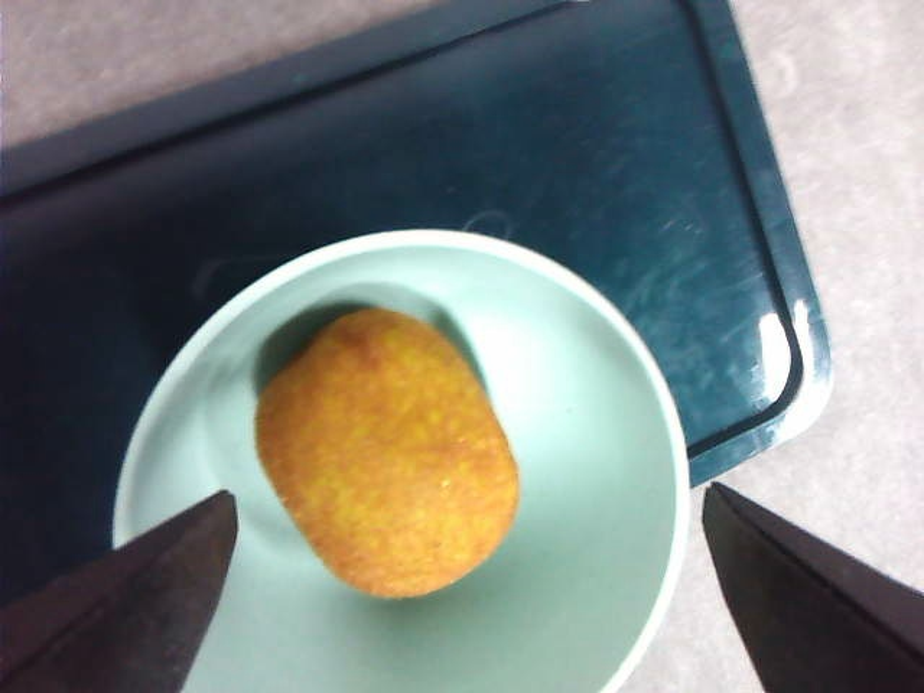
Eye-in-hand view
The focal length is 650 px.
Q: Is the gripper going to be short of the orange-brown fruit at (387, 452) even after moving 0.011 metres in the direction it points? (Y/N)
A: Y
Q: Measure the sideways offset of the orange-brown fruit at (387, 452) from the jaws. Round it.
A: About 2 centimetres left, I think.
